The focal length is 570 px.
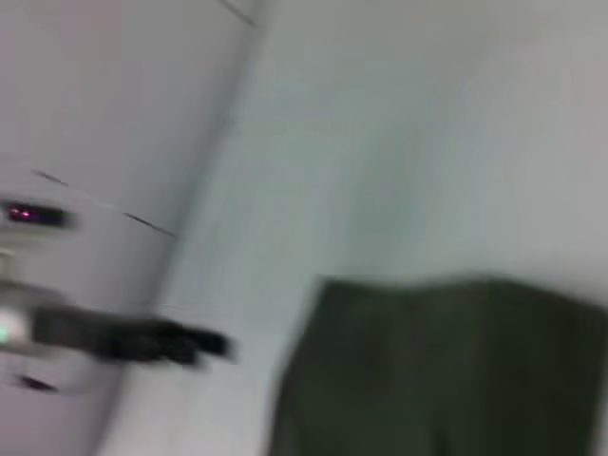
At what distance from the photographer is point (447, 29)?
0.56 meters

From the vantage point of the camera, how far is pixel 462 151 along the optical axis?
0.48m

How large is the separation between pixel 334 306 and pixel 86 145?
0.61m

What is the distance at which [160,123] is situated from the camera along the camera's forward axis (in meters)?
1.00

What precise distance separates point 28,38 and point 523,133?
0.77 metres

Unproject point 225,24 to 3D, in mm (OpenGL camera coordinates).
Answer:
(-152, 371, -1045)

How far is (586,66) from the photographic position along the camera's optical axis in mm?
415

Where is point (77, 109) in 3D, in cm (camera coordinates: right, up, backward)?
(-37.2, 19.3, -92.9)

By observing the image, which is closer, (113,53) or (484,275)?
(484,275)

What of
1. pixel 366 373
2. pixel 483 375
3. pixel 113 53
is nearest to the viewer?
pixel 483 375

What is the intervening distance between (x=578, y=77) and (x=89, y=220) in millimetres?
778

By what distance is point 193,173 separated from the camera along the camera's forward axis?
98.5cm

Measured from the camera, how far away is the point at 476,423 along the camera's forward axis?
1.191ft

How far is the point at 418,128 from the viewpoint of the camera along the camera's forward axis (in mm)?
539

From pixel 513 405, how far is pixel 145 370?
0.60 metres

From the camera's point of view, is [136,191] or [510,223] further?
[136,191]

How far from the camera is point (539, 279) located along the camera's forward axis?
0.38 m

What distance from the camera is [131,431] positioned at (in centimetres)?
78.4

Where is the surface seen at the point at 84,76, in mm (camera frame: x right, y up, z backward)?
(-361, 246, -929)

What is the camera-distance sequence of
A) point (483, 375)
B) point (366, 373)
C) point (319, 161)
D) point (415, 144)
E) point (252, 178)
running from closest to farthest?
point (483, 375) < point (366, 373) < point (415, 144) < point (319, 161) < point (252, 178)

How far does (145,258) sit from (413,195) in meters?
0.63

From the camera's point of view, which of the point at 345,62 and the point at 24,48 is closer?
the point at 345,62

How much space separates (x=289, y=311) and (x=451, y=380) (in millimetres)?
231
